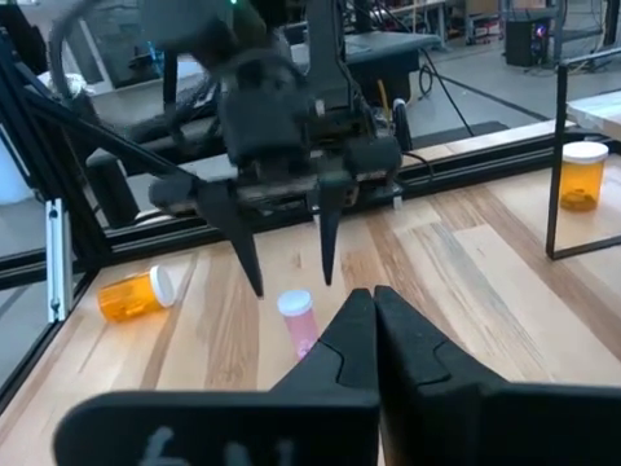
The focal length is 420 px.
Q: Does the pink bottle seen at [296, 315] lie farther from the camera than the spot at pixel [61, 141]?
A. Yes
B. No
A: B.
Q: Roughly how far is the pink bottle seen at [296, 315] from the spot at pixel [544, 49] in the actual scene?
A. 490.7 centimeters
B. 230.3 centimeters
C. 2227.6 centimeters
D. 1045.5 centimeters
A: A.
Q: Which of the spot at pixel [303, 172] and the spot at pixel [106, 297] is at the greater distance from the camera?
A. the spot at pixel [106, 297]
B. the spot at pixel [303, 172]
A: A.
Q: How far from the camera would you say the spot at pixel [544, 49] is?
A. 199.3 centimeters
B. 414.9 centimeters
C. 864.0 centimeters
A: B.
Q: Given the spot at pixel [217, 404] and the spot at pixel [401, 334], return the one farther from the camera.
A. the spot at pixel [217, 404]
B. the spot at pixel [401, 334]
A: B.
